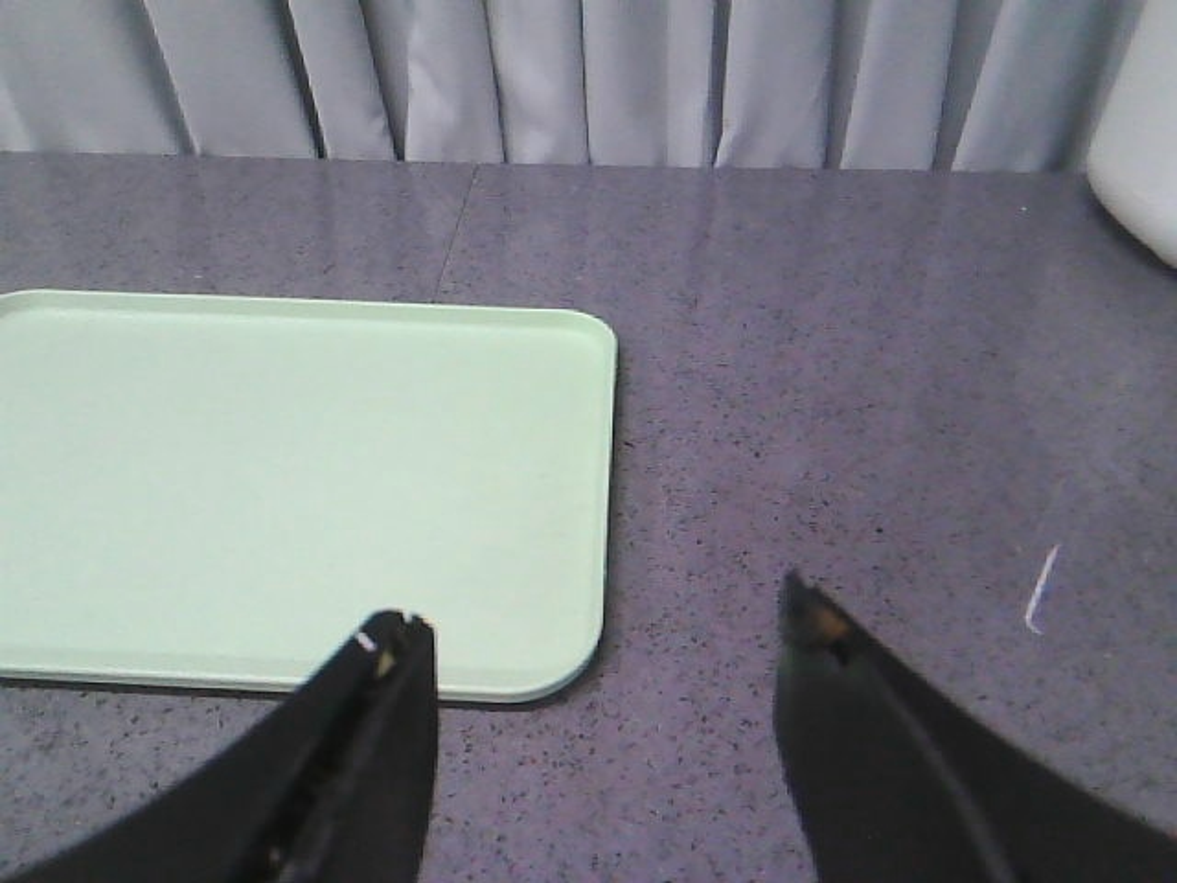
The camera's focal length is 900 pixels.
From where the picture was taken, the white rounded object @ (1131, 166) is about 58.4 centimeters away.
